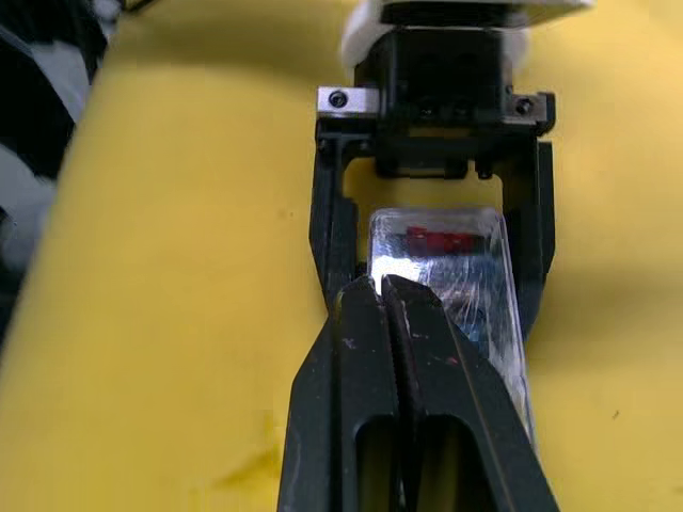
Depth estimate for the point at (454, 330), please. Round it. 7 cm
Which one is farther, camera-wise: the point at (368, 156) or the point at (430, 220)? the point at (368, 156)
In this picture, how far from the camera is the point at (424, 129)? Round it. 13 cm
